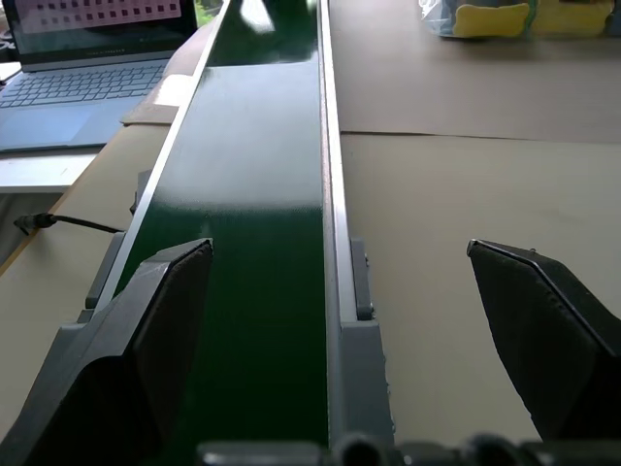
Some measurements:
Pixel (317, 405) sits 11.9 centimetres from the camera.
The actual distance between pixel (537, 396) and pixel (554, 305) is close to 1.9 centimetres.
In camera coordinates, pixel (18, 111) has a depth of 52.2 centimetres.
In this image, the depth of pixel (554, 305) is roughly 6.9 centimetres.
Looking through the camera, pixel (446, 432) is about 15.2 centimetres away.
The picture puts pixel (325, 57) at a depth of 26.4 centimetres.
Relative to the camera, pixel (288, 169) sits at a depth of 19.4 centimetres.
